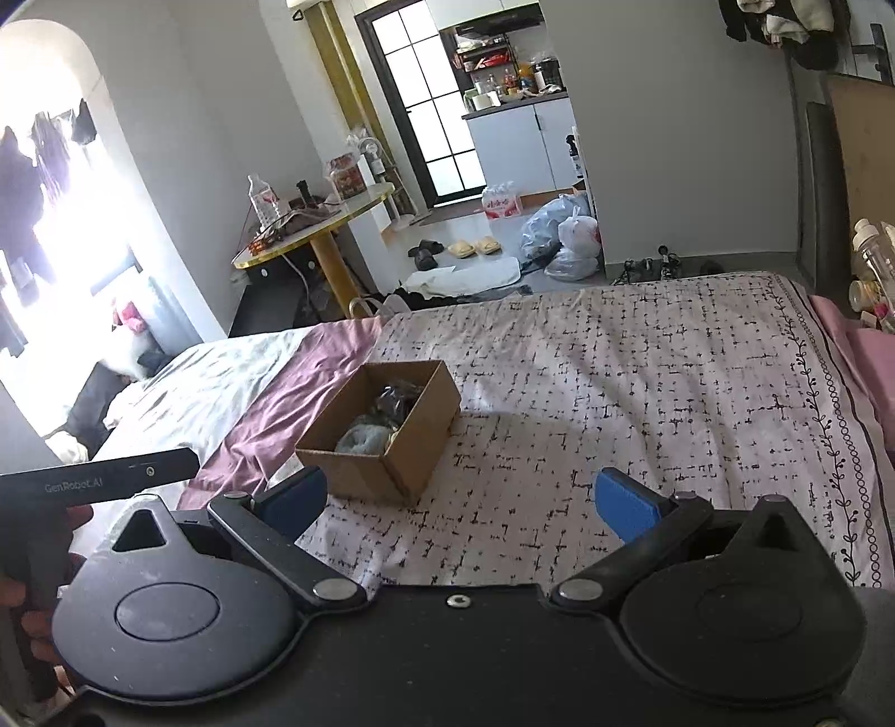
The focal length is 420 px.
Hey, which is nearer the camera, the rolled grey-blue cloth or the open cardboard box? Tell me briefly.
the open cardboard box

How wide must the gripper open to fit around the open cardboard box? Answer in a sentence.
That'd be about 24.0 cm.

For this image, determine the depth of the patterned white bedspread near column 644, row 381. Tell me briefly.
55.3 cm or so.

